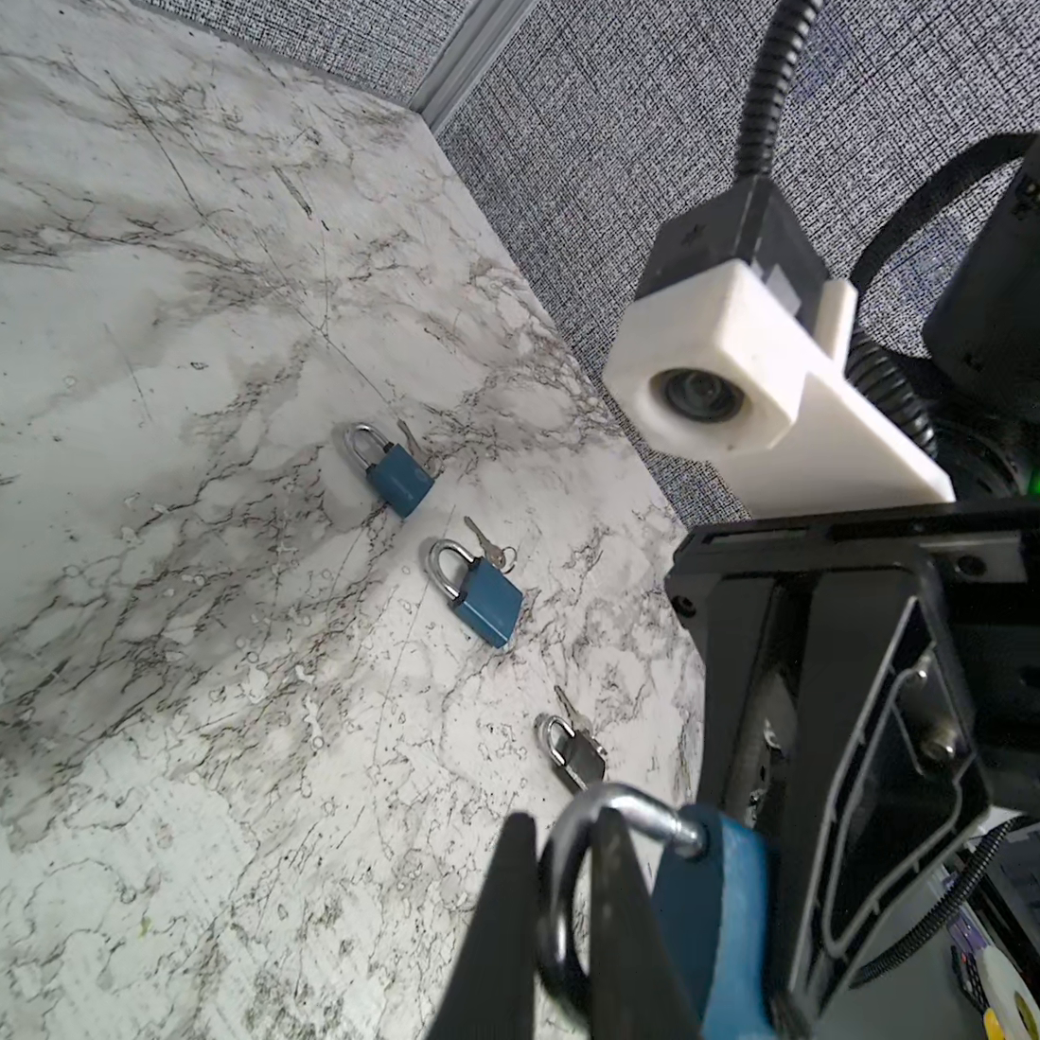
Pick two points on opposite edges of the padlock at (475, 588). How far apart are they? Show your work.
Actual size ≈ 7.2 cm
Edge pixels: (431, 544), (514, 628)
Apparent size = √((514 − 431)² + (628 − 544)²) = 118 px
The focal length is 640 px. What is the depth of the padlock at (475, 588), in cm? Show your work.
Distance from the camera = focal length × actual size / apparent size = 640 × 7.2 / 118 = 39.1 cm
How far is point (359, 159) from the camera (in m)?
0.585
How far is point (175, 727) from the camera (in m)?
0.252
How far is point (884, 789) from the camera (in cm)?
15.0
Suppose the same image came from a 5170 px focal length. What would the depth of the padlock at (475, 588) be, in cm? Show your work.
Distance from the camera = focal length × actual size / apparent size = 5170 × 7.2 / 118 = 315.5 cm
